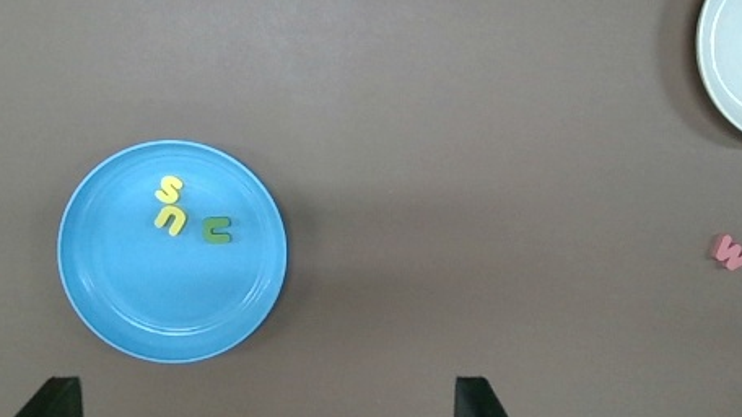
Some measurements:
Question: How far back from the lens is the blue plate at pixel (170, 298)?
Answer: 56.9 cm

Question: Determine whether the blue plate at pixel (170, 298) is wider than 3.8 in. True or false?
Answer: True

